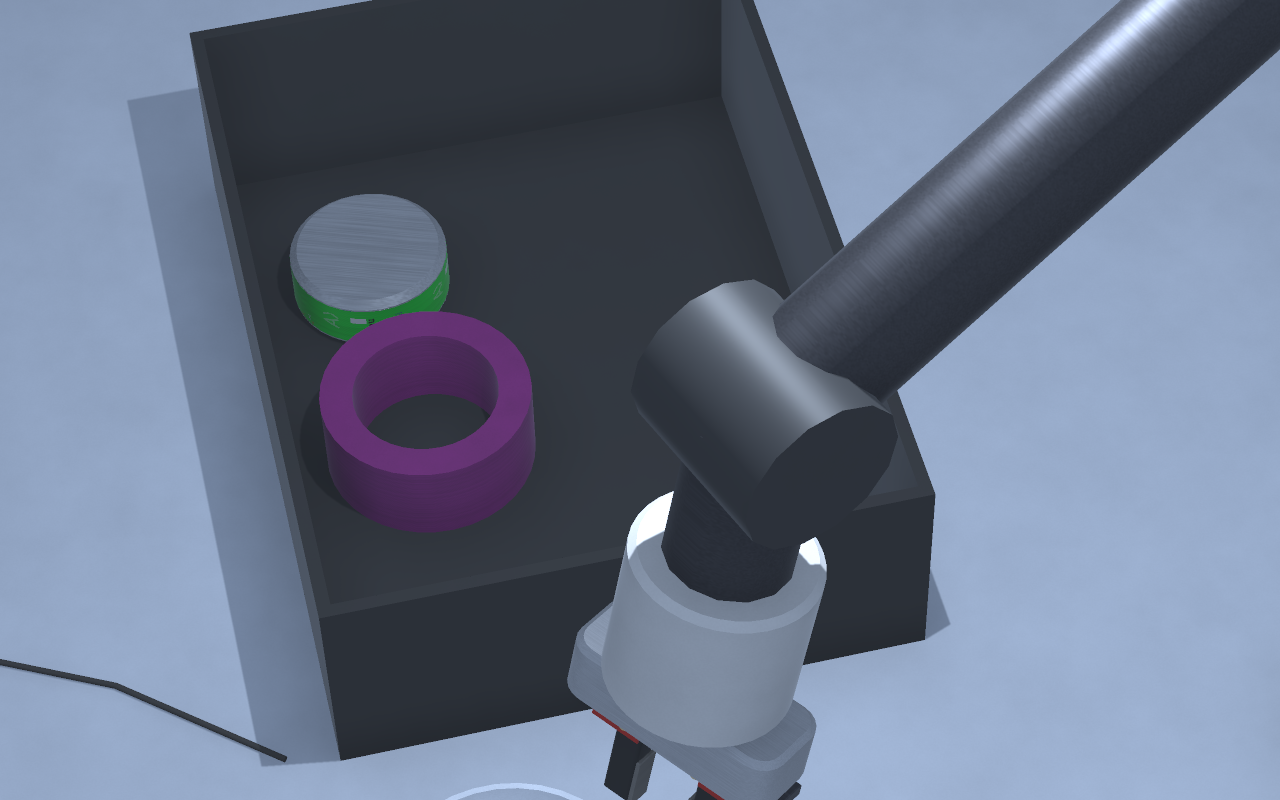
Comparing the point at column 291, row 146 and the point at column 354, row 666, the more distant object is the point at column 291, row 146.
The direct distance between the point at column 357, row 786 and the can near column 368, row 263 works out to 0.31 m.
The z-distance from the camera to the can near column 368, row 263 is 1.91 m.
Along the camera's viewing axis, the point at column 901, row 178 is 1.99 m out.
